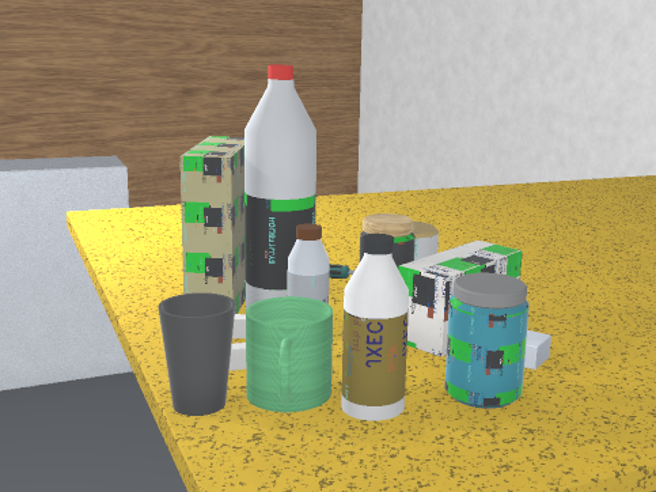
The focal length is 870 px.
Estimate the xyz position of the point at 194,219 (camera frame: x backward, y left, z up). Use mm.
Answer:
(-1056, 157, 32)

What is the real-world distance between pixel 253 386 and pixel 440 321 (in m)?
0.235

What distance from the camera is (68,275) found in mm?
2766

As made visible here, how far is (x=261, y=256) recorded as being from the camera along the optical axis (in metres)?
1.082

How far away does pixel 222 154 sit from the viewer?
1055 mm

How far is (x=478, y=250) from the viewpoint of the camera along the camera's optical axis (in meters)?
1.072

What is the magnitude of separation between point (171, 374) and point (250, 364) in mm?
75

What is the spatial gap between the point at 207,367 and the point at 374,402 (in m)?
0.161

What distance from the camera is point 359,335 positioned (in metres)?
0.819

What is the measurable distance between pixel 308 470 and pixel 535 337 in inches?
13.63

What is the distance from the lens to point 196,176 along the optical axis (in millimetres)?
1042

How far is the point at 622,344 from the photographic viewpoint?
3.364 feet

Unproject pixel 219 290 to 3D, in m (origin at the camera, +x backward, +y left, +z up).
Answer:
(-1.078, 0.131, -0.054)

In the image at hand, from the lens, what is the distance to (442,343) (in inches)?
38.67

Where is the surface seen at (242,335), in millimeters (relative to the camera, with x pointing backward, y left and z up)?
(-1040, 100, -105)

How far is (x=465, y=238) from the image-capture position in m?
1.493

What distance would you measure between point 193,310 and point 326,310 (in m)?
0.131
